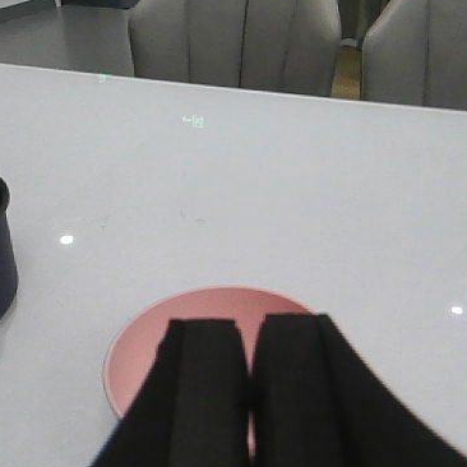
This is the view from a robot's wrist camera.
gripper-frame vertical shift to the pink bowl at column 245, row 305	down 14 cm
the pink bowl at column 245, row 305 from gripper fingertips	29 cm
